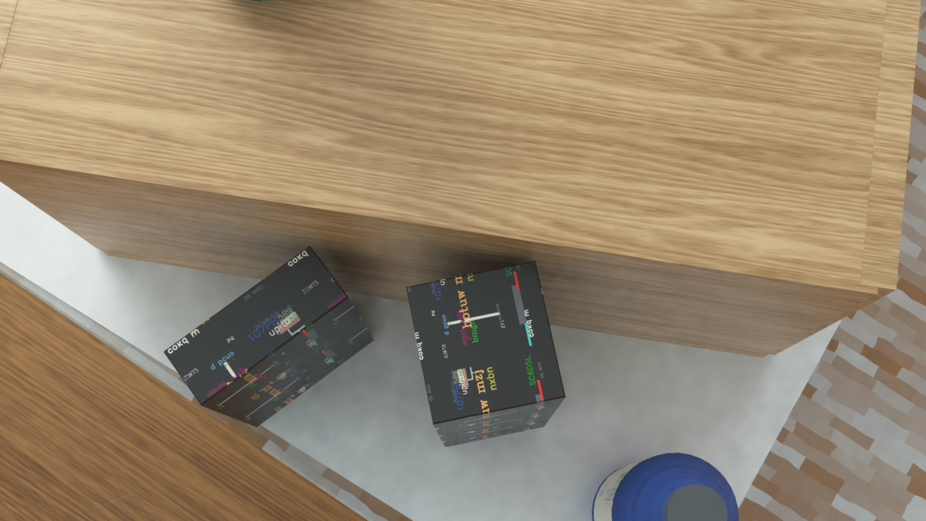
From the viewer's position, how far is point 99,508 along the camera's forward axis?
151.4cm

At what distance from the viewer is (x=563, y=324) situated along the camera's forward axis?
31.72 inches

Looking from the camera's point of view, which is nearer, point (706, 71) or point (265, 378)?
point (706, 71)

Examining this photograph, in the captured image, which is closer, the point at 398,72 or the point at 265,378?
the point at 398,72

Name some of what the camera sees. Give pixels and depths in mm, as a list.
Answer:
- box (486, 353): 600 mm

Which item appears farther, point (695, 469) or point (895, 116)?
point (695, 469)

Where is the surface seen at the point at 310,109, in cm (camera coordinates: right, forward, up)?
(-7.8, 59.8, 7.7)

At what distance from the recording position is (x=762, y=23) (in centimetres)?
60.4

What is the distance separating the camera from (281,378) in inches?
28.39

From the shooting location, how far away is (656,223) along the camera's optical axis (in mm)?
583

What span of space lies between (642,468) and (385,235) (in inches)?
7.56

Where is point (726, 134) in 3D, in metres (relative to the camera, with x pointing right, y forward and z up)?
(0.133, 0.592, 0.064)

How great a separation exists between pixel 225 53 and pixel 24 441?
1.087m

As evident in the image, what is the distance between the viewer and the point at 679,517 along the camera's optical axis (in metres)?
0.588

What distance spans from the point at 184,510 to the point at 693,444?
0.903m

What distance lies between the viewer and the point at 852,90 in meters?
0.596

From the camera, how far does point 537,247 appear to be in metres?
0.594

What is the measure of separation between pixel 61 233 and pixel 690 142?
46.9 centimetres
